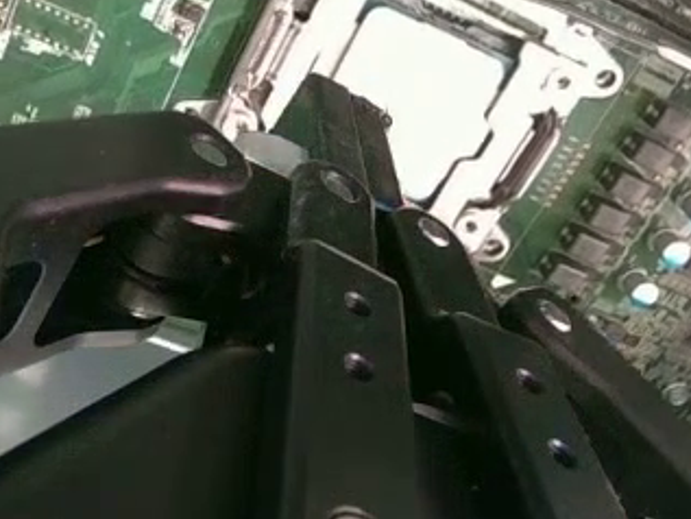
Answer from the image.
In three-dimensional space, how far apart are the cpu near (432, 79) and pixel (136, 125) (cm)?
about 12.4 cm
What distance is the cpu near (432, 79) from the camera at (cm)?
about 21.9 cm
Tell me the distance from the camera to pixel (275, 404). Measure in cm.
about 8.2 cm
What is the depth value of pixel (136, 125) (cm)?
about 10.9 cm
Distance of pixel (633, 64) from camera < 44 cm?
yes
Which is closest to the camera between pixel (258, 57) and pixel (123, 413)?
pixel (123, 413)
